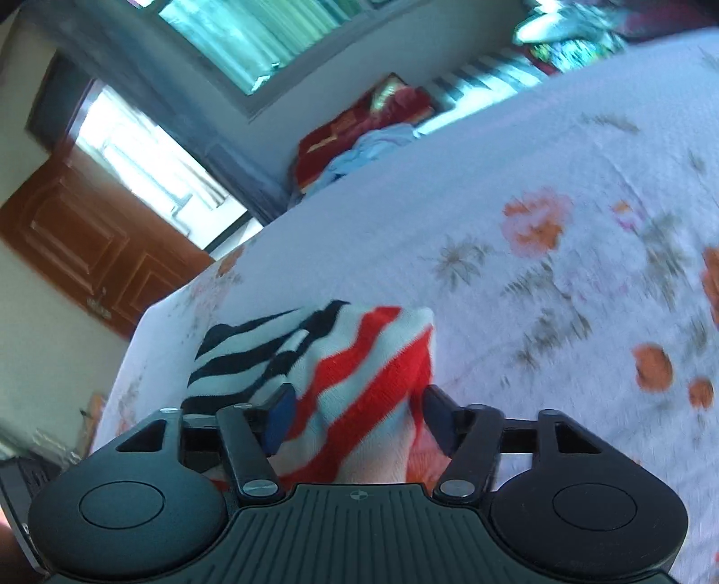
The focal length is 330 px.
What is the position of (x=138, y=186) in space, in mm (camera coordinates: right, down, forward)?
(-2619, -1503, 3200)

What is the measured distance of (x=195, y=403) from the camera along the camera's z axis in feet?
0.803

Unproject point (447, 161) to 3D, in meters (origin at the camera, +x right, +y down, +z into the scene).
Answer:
(0.091, -0.149, 0.301)

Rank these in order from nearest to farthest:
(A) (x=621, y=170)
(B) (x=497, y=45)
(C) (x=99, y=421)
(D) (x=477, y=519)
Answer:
(D) (x=477, y=519) → (A) (x=621, y=170) → (B) (x=497, y=45) → (C) (x=99, y=421)

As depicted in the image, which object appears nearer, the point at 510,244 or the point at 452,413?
the point at 452,413

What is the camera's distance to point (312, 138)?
4.779 ft

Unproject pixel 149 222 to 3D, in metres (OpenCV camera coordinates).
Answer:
(-1.518, -0.651, 2.063)

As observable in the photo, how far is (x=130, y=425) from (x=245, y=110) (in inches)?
66.09

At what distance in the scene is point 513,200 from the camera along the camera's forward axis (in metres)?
0.223

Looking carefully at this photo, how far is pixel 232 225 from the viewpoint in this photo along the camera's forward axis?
3.151 metres

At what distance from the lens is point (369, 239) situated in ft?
1.005

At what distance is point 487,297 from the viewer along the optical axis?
0.197 m

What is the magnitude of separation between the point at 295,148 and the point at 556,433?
1.809 metres

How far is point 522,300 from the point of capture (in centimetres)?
17.9

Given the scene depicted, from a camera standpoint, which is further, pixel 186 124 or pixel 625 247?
pixel 186 124

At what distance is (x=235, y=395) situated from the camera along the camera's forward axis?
232mm

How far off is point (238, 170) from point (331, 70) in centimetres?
71.3

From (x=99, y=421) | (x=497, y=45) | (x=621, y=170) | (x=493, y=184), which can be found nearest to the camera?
(x=621, y=170)

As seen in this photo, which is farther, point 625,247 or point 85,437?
point 85,437

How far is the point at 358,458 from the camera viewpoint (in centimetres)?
13.1

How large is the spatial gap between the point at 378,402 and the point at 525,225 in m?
0.157

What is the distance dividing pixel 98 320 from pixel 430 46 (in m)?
2.422

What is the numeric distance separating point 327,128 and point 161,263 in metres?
1.494
